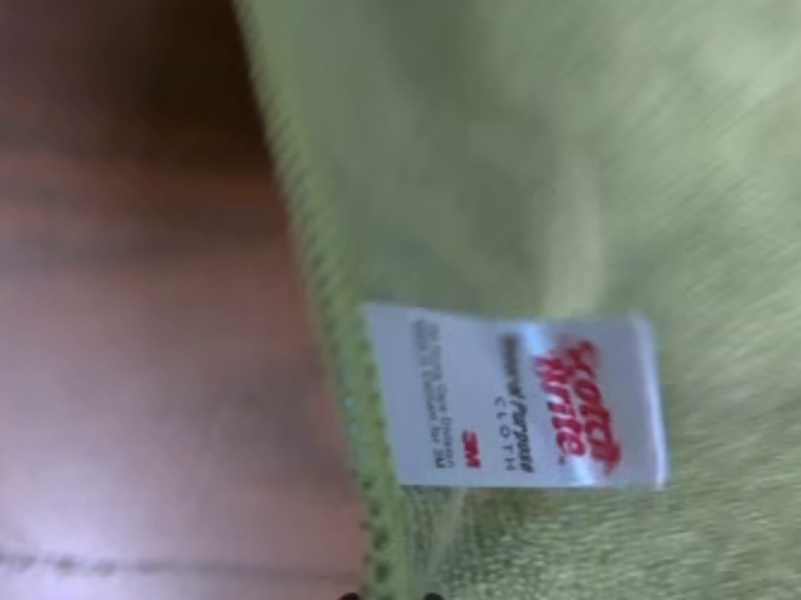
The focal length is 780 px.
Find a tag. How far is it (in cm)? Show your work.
Position in the image: (519, 394)
Opposite edges: (515, 320), (515, 486)
Size in the image = 486 - 320 = 166 px
True size ≈ 3.2 cm
Depth = focal length · true size / size in the image = 780 · 3.2 / 166 = 15.0 cm
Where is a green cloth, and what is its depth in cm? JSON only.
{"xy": [766, 130], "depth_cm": 17.4}
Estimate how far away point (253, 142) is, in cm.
15.4
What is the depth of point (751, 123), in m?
0.172
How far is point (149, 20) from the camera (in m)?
0.141
